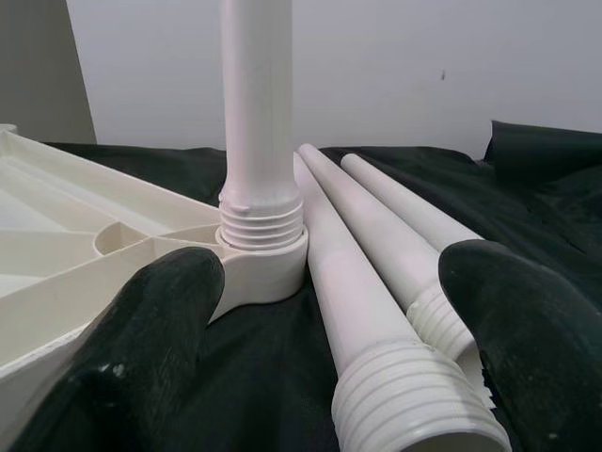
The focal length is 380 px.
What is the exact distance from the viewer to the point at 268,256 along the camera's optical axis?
183 millimetres

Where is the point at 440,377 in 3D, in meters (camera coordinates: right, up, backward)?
(0.035, -0.040, -0.095)

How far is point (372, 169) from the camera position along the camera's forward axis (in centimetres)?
33.3

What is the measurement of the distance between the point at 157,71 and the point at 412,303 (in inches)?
18.08

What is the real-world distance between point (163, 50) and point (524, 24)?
1.409 ft

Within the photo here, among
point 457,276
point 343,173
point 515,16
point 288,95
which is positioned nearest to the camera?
point 457,276

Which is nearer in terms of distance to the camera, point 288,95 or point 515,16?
point 288,95

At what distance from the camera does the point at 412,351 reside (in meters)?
0.10

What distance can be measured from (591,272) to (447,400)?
180 mm

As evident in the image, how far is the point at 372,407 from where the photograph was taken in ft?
0.30

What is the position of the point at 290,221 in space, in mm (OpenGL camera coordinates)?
(-6, -2, -190)

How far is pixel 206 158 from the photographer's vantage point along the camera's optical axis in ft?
1.54

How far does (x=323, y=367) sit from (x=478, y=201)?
0.24 m

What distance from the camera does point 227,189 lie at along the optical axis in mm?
190

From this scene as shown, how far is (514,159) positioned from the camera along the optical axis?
373 millimetres

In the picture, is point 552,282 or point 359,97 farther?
point 359,97

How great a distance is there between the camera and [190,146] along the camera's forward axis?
0.51m

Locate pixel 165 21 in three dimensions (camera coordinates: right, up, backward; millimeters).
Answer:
(-166, 240, -462)

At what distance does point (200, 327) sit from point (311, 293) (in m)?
0.12

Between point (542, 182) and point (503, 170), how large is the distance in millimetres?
36

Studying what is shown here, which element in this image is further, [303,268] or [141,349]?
[303,268]

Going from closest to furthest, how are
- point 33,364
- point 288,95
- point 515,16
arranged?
1. point 33,364
2. point 288,95
3. point 515,16

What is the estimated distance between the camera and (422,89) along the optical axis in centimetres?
47.3
